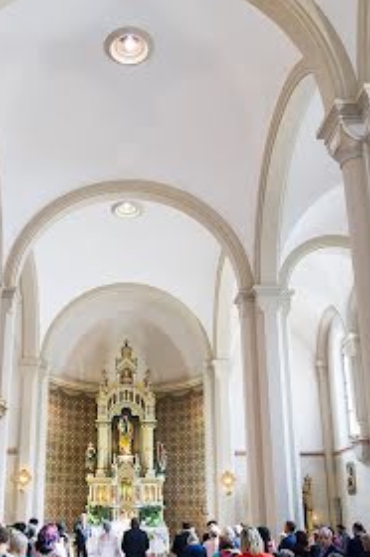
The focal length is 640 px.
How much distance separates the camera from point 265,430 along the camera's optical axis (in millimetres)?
11360

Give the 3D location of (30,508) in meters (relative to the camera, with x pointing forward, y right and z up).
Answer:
(16.22, -4.11, -6.12)

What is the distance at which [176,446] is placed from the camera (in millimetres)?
21093

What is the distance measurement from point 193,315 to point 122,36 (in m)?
9.78

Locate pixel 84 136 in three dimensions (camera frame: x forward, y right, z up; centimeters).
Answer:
(1296, -199, 271)

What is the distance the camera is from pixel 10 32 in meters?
10.6

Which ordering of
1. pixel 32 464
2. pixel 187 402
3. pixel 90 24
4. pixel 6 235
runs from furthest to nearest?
pixel 187 402 > pixel 32 464 > pixel 6 235 > pixel 90 24

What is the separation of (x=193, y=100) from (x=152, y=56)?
3.88 ft

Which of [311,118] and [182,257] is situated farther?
[182,257]

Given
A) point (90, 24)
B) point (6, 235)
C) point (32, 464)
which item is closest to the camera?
point (90, 24)

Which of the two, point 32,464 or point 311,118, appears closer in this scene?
point 311,118

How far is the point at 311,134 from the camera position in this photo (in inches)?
468

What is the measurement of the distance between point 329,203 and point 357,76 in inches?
262

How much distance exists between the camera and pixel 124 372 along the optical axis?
2169cm

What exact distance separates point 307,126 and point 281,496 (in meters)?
6.34

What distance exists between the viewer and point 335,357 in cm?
2003

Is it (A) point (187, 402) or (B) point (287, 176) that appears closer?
(B) point (287, 176)

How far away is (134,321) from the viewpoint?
2261cm

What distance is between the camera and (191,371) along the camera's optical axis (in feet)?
69.4

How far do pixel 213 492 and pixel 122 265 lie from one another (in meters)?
7.17

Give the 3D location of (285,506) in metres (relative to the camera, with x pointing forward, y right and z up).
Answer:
(10.80, 1.74, -3.93)

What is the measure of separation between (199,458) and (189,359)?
3.31 metres

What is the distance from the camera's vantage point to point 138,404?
21.2 metres
